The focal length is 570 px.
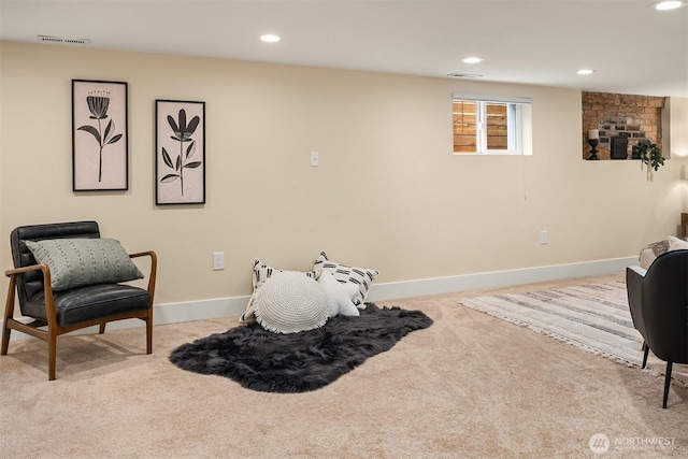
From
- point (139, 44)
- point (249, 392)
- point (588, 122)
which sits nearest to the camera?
point (249, 392)

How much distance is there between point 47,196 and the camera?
3916 mm

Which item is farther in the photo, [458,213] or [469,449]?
[458,213]

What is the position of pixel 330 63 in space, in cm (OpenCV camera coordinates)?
(-11, -134, 462)

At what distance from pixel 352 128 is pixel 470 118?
59.3 inches

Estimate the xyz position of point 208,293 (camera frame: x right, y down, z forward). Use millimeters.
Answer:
(-1063, 504, 4453)

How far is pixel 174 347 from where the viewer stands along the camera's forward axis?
11.9ft

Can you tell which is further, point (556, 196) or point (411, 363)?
point (556, 196)

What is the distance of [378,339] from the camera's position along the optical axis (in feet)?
12.2

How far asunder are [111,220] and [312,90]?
1902mm

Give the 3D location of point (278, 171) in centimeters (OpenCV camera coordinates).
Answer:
(-53, -47, 466)

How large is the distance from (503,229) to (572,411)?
131 inches

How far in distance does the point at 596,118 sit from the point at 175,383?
5.50 metres

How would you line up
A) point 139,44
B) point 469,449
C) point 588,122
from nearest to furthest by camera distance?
point 469,449
point 139,44
point 588,122

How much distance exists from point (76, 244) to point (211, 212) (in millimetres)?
1166

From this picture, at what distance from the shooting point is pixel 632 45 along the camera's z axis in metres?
4.15

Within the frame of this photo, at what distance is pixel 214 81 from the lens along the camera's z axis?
4.39m

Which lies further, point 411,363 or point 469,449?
point 411,363

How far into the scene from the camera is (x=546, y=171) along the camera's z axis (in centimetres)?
592

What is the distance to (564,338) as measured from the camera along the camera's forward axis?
368cm

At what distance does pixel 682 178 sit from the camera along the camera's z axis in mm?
6805

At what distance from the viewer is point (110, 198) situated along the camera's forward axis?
13.5ft

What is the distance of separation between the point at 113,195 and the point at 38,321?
1074 mm
